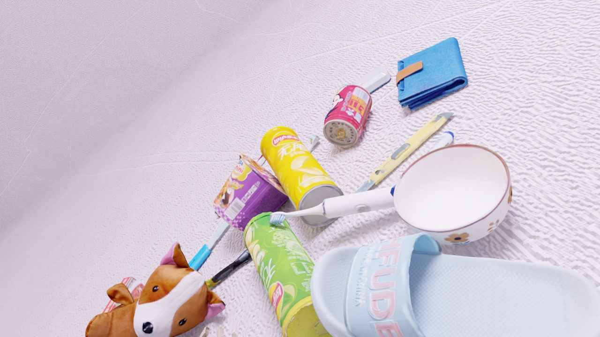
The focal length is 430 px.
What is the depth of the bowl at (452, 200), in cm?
44.2
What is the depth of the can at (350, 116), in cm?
72.5
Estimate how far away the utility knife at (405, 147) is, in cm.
60.5
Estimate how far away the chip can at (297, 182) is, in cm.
67.4
